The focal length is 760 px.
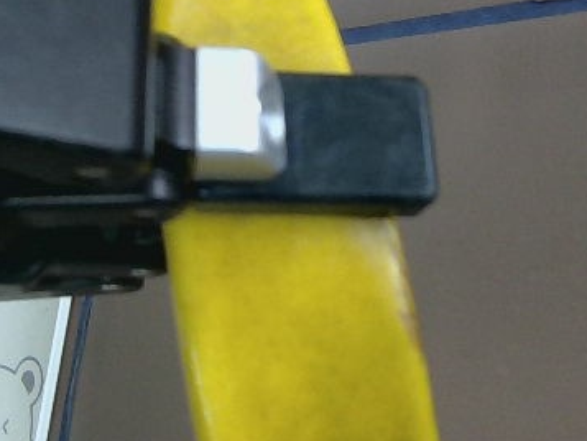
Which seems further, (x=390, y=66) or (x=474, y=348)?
(x=390, y=66)

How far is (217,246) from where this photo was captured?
0.11 m

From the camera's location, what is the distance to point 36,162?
0.09m

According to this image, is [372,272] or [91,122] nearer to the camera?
[91,122]

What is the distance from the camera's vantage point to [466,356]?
35.7 cm

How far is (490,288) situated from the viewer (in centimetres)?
35.6

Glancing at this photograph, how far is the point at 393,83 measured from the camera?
11.2cm

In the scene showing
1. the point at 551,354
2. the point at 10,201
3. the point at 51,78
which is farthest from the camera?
the point at 551,354

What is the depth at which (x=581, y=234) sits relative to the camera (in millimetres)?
338

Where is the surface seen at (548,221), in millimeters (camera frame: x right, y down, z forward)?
(112, 0, 346)

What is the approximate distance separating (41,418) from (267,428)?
17.61 inches

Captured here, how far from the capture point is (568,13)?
35.6 cm

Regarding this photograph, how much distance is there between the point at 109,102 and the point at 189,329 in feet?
0.13

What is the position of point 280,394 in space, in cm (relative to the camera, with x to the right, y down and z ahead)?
(-0.2, 2.4, 11.0)

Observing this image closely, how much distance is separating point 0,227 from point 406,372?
0.06m

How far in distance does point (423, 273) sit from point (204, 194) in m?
0.28

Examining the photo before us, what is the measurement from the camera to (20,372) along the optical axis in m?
0.54

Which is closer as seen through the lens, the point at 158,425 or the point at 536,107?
the point at 536,107

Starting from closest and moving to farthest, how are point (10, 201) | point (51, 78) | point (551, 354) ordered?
point (51, 78)
point (10, 201)
point (551, 354)

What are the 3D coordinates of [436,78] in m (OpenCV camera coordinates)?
(0.073, -0.073, 0.389)

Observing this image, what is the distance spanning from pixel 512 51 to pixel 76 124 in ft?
1.05

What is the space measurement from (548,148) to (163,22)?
0.27 metres

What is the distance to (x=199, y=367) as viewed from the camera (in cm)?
11.1
